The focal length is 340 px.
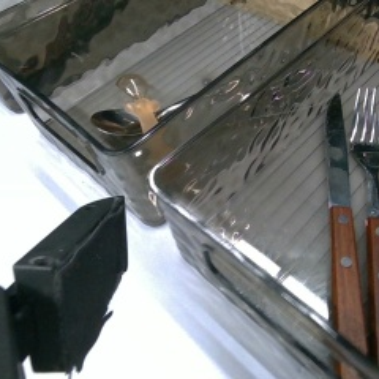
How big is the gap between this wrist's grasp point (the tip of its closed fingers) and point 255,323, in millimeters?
98

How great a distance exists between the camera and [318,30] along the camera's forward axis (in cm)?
22.1

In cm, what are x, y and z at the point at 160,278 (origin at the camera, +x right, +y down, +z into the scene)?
(-1.7, 5.3, 20.7)

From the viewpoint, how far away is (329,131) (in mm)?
241

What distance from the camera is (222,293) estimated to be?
0.19 metres

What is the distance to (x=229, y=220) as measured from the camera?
0.22 m

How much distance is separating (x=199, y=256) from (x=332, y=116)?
15.5cm

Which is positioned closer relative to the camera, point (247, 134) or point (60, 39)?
point (247, 134)

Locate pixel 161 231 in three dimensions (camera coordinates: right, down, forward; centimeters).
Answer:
(-1.7, 2.7, 22.4)

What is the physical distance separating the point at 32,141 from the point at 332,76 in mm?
241

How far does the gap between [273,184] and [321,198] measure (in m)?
0.03

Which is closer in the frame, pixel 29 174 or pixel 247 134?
pixel 247 134

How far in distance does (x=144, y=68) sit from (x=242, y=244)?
0.659ft

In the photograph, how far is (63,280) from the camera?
65 millimetres

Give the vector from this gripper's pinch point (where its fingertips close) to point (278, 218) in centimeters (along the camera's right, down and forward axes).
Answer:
(3.8, 1.0, 10.4)

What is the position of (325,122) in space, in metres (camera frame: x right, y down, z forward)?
(0.103, -0.051, 0.249)

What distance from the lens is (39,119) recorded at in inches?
9.99

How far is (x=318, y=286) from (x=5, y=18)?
0.28 metres

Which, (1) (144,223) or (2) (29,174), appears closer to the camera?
(1) (144,223)

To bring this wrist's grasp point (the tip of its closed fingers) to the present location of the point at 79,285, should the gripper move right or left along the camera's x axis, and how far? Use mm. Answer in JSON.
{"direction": "left", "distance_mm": 42}

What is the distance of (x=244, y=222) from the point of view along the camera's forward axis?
0.715 ft

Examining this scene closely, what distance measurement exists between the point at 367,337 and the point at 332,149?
0.405 ft

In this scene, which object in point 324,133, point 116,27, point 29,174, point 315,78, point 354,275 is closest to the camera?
point 354,275

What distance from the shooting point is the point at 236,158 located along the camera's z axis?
20.5cm

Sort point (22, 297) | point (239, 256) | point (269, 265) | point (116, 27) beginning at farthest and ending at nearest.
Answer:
1. point (116, 27)
2. point (269, 265)
3. point (239, 256)
4. point (22, 297)

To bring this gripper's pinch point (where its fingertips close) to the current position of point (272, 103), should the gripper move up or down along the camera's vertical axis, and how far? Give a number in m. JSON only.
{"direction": "up", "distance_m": 0.060}

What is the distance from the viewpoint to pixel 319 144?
24.2cm
